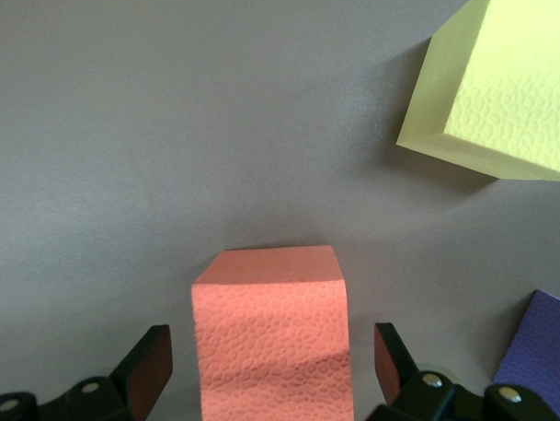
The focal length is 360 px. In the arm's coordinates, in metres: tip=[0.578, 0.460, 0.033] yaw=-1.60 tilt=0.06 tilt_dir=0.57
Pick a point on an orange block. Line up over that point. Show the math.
Orange block: at (270, 306)
Where the gripper would land: (272, 331)
Offset right in the picture ≈ 0.002 m
Offset up in the picture ≈ 0.022 m
Picture right, in the arm's axes = (cos(yaw), sin(yaw)) = (cos(-1.60), sin(-1.60)) = (-0.029, -1.000)
Picture up, in the arm's axes = (-sin(yaw), cos(yaw)) = (1.000, -0.029)
Move = offset right × picture right + offset up × picture up = 0.002 × (-0.029, -1.000) + 0.022 × (1.000, -0.029) = (0.022, -0.003) m
Goal = tip + move = (0.578, 0.460) + (0.022, -0.003) = (0.600, 0.457) m
Length of the move = √(0.022² + (-0.003)²) = 0.022 m
Lined up before the move (within 0.02 m)? 0.022 ≥ 0.02, so no
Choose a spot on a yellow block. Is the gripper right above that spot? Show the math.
Yellow block: at (499, 105)
Where the gripper would land: (272, 331)
Offset right in the picture ≈ 0.087 m
Offset up in the picture ≈ 0.096 m
Picture right, in the arm's axes = (cos(yaw), sin(yaw)) = (cos(-1.60), sin(-1.60)) = (-0.029, -1.000)
Picture up, in the arm's axes = (-sin(yaw), cos(yaw)) = (1.000, -0.029)
Move = offset right × picture right + offset up × picture up = 0.087 × (-0.029, -1.000) + 0.096 × (1.000, -0.029) = (0.093, -0.090) m
Goal = tip + move = (0.578, 0.460) + (0.093, -0.090) = (0.671, 0.370) m
Length of the move = √(0.093² + (-0.090)²) = 0.129 m
Lined up (within 0.02 m)? 0.129 ≥ 0.02, so no
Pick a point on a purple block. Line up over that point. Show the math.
Purple block: at (546, 358)
Where the gripper would land: (272, 331)
Offset right in the picture ≈ 0.135 m
Offset up in the picture ≈ -0.020 m
Picture right, in the arm's axes = (cos(yaw), sin(yaw)) = (cos(-1.60), sin(-1.60)) = (-0.029, -1.000)
Picture up, in the arm's axes = (-sin(yaw), cos(yaw)) = (1.000, -0.029)
Move = offset right × picture right + offset up × picture up = 0.135 × (-0.029, -1.000) + (-0.020) × (1.000, -0.029) = (-0.024, -0.134) m
Goal = tip + move = (0.578, 0.460) + (-0.024, -0.134) = (0.554, 0.326) m
Length of the move = √((-0.024)² + (-0.134)²) = 0.136 m
Lined up before the move (within 0.02 m)? 0.136 ≥ 0.02, so no
